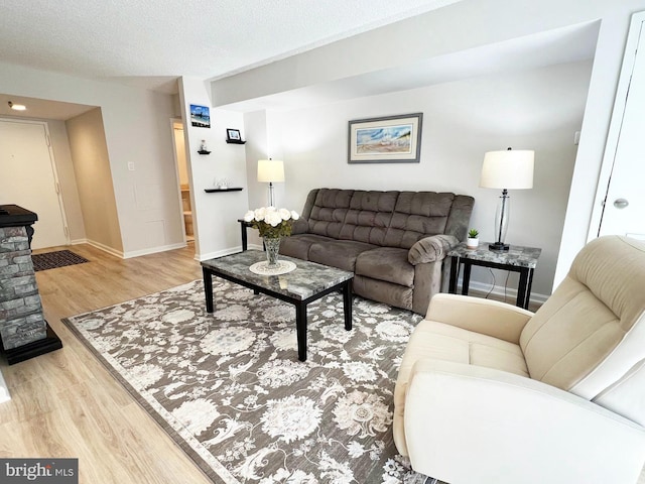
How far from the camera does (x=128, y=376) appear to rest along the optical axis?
6.26ft

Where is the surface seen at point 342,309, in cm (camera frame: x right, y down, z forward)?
(18, 60, 281)

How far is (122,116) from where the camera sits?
4270 mm

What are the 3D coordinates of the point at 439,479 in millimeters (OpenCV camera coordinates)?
(437, 882, 1164)

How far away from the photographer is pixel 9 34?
2.66 m

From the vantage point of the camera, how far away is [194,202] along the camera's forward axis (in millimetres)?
4230

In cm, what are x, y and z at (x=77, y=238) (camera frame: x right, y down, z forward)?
(-429, -6, 548)

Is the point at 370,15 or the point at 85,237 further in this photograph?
the point at 85,237

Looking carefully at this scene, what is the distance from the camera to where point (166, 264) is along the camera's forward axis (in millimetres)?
4223

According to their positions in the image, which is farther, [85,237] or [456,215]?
[85,237]

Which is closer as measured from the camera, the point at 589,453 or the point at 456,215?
the point at 589,453

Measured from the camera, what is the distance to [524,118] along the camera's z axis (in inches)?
107

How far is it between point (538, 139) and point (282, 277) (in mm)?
2465

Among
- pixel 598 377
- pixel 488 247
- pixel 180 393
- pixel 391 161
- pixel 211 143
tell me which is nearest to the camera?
pixel 598 377

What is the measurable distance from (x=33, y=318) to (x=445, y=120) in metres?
3.74

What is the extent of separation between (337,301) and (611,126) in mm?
2299

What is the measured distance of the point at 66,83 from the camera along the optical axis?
12.4 ft

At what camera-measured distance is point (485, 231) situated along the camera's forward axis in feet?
10.1

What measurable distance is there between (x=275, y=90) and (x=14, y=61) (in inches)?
109

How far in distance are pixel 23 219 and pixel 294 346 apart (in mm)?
1901

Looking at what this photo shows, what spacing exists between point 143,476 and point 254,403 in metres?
0.55

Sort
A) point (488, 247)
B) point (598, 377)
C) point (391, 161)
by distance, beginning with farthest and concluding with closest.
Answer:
1. point (391, 161)
2. point (488, 247)
3. point (598, 377)

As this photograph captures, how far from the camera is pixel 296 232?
3730 mm
